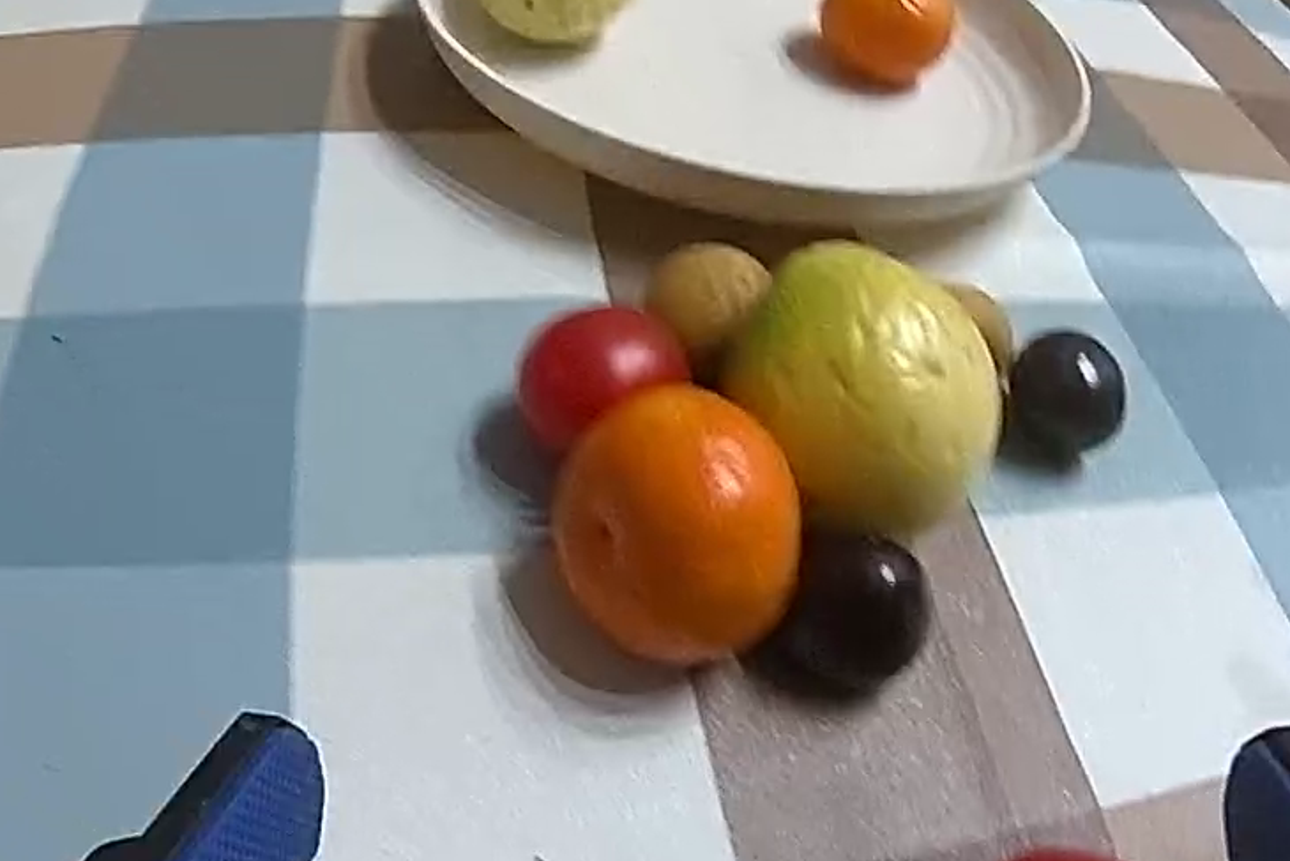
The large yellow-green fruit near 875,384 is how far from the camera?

6.8 inches from the camera.

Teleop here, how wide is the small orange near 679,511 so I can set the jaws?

1.5 inches or so.

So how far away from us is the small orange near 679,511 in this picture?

6.1 inches from the camera.

